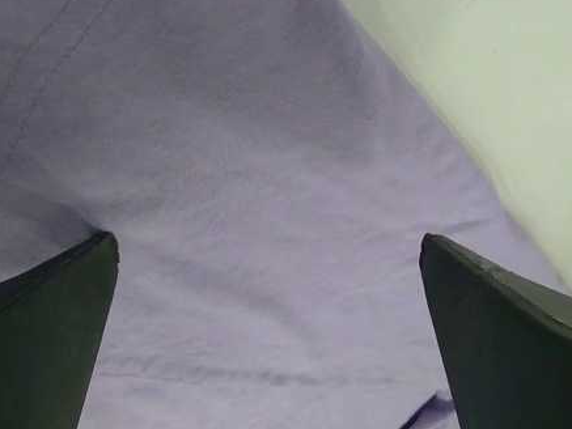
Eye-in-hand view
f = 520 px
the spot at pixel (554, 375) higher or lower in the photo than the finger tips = Lower
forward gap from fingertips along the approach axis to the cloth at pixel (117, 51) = 1.4 cm
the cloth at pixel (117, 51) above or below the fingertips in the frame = Above
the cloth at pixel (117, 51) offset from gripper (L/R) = Left 3.3 cm
